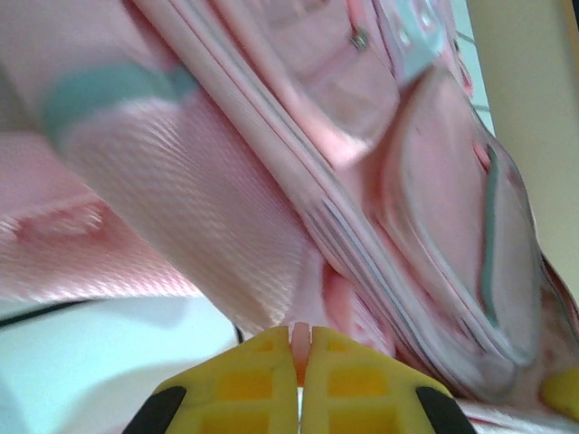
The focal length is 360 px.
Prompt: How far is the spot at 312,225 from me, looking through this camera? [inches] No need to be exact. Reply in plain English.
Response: The range from the camera to the spot at 312,225 is 5 in.

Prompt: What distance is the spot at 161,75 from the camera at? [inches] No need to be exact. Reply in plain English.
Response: From the viewpoint of this photo, the spot at 161,75 is 4 in away.

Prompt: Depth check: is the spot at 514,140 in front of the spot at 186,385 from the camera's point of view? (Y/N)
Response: N

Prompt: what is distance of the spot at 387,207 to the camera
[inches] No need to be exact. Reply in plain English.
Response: The depth of the spot at 387,207 is 6 in.

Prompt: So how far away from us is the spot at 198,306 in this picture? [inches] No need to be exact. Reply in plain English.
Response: The spot at 198,306 sits 7 in from the camera.

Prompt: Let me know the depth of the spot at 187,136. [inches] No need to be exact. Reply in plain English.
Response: The estimated depth of the spot at 187,136 from the camera is 4 in.

